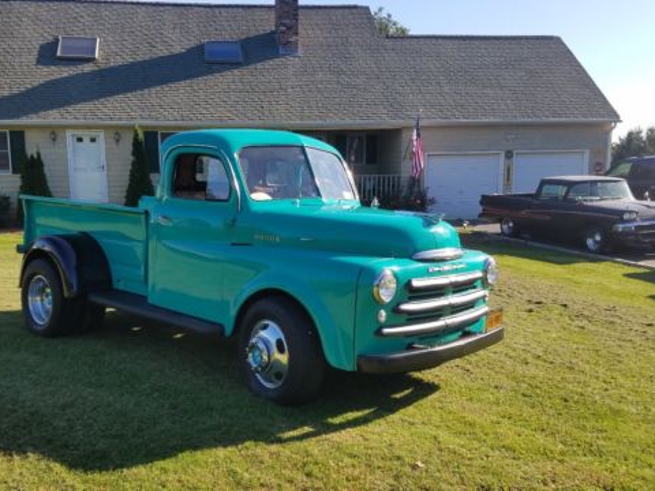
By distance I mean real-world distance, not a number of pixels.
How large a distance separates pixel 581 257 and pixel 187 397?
10.2m

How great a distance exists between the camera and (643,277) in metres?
11.2

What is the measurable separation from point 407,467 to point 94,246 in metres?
4.12

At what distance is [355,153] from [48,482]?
19.4 metres

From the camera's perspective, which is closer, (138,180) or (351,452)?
(351,452)

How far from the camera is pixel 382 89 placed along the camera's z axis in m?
21.5

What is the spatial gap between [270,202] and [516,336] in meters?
3.19

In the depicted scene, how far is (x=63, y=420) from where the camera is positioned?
4.62 metres

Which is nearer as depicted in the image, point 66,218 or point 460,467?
point 460,467

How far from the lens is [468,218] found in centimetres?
2148

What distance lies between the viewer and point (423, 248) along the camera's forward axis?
5.00m

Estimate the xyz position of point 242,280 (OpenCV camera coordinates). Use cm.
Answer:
(-67, 27, 527)

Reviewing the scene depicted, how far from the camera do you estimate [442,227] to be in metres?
5.33

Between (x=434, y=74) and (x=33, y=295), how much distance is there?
18.1 meters

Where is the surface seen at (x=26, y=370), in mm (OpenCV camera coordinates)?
(-2585, 1074, 5708)

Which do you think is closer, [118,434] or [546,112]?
[118,434]

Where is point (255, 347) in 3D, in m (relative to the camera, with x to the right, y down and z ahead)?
(-0.54, 0.77, 5.09)

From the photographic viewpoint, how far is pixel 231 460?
4.13 meters

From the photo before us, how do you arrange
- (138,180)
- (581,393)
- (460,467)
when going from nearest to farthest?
(460,467) → (581,393) → (138,180)

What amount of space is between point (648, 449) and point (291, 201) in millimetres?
3139

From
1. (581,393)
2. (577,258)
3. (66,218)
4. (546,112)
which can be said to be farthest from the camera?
(546,112)

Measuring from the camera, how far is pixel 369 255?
495cm

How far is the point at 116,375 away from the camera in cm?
562
